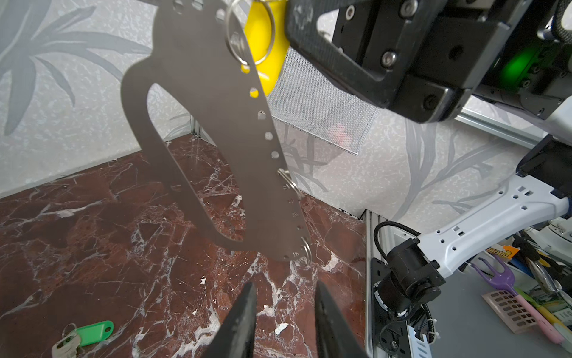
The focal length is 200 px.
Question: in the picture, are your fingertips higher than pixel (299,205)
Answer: No.

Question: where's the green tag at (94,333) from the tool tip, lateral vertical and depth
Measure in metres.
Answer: 0.254 m left, 0.207 m down and 0.095 m forward to get there.

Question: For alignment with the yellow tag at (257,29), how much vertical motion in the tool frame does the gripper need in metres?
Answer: Looks like 0.102 m up.

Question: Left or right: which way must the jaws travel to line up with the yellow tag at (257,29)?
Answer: Going by the photo, left.

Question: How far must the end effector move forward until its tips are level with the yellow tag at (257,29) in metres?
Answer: 0.038 m in the pointing direction.

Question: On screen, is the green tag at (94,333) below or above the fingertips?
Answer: In the photo, the green tag at (94,333) is below the fingertips.

